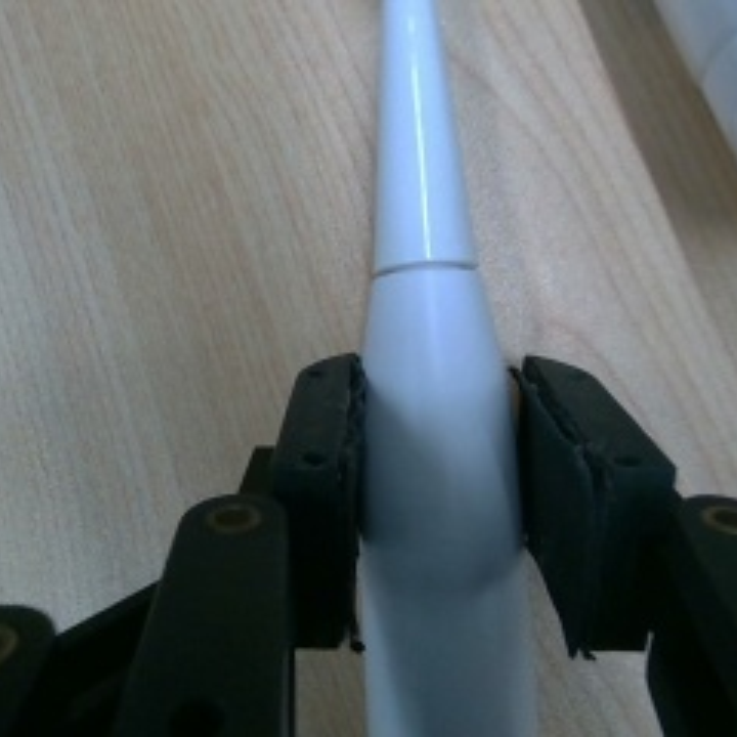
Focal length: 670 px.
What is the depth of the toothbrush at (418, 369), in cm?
8.9
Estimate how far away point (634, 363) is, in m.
0.112
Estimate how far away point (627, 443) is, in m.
0.074
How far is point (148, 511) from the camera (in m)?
0.113
